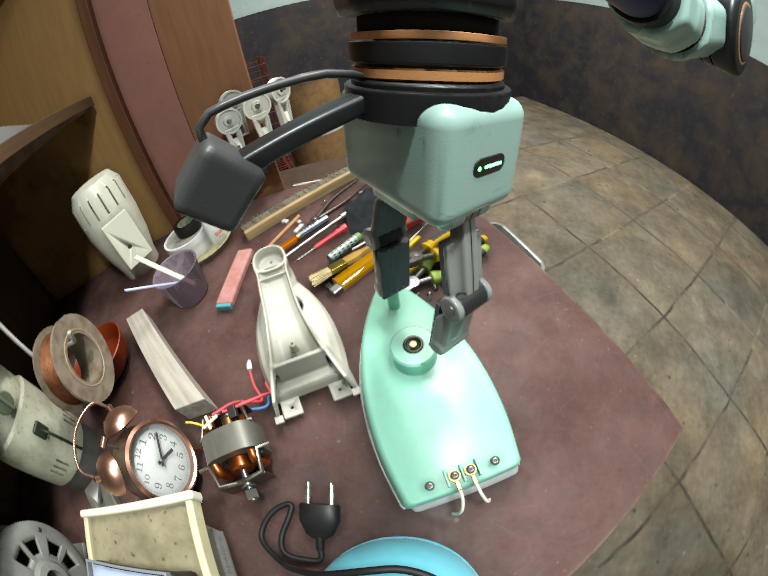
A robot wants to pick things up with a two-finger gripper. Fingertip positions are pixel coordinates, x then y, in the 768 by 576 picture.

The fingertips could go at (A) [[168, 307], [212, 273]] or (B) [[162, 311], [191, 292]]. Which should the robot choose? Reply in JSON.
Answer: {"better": "A", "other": "finger_hits_object"}

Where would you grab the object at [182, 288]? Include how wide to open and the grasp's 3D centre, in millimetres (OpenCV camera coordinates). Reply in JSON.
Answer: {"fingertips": [[170, 310], [212, 274]], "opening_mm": 76, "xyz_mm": [-257, 6, 369]}

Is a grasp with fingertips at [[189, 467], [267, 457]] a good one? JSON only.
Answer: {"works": false, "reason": "finger_hits_object"}

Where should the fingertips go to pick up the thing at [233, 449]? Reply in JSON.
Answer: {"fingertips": [[201, 445], [286, 449]]}

